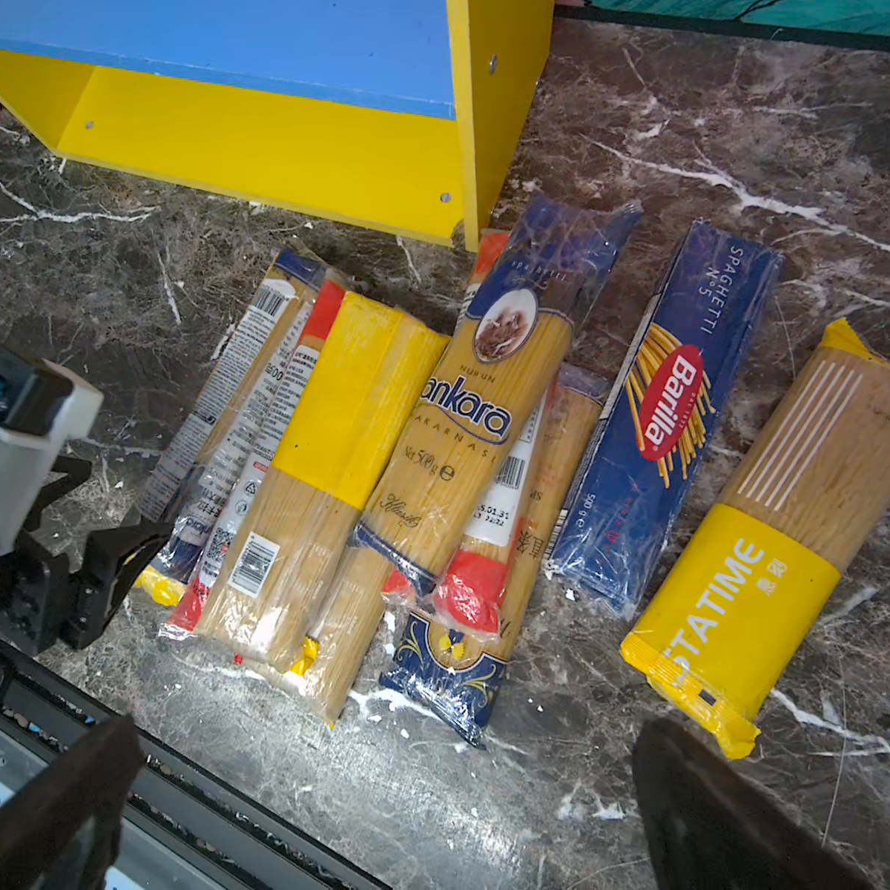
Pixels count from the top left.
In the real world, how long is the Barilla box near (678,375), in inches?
10.5 inches
